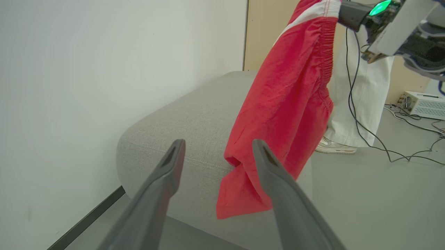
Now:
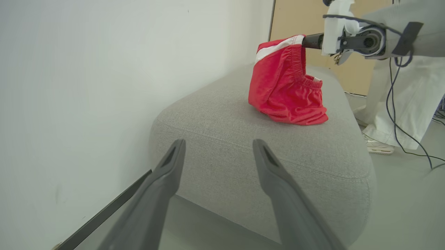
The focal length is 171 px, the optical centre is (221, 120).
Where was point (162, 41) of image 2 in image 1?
[127, 63]
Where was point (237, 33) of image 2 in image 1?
[207, 47]
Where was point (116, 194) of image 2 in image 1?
[89, 209]
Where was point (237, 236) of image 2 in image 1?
[204, 240]
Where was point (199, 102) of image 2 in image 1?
[161, 119]
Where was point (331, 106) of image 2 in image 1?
hidden
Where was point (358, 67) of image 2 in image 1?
hidden
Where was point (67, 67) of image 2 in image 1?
[33, 97]
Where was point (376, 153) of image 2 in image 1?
[340, 153]
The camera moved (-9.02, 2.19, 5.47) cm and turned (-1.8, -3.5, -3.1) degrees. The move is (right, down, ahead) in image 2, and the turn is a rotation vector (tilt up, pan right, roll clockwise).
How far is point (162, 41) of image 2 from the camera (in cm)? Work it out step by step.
Same point in image 1: (127, 63)
Lens distortion: small
With the camera's turn undone = (127, 63) rotated by (1.8, 3.5, 3.1) degrees = (142, 54)
Parallax in x = 142 - 162 = -20 px
Pixels from centre = 142 - 221 = -79 px
Depth = (focal length * move right - pixels from centre * move ahead) / parallax = (171 * (-9.02) - (-79) * 5.47) / (-20) = (-1542.42 - (-432.13)) / (-20) = -1110.29 / (-20) = 55.5 cm
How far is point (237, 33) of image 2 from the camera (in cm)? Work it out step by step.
Same point in image 1: (207, 47)
Lens distortion: small
With the camera's turn undone = (207, 47) rotated by (1.8, 3.5, 3.1) degrees = (222, 40)
Parallax in x = 222 - 237 = -15 px
Pixels from centre = 222 - 221 = 1 px
Depth = (focal length * move right - pixels from centre * move ahead) / parallax = (171 * (-9.02) - 1 * 5.47) / (-15) = (-1542.42 - 5.47) / (-15) = -1547.89 / (-15) = 103.2 cm
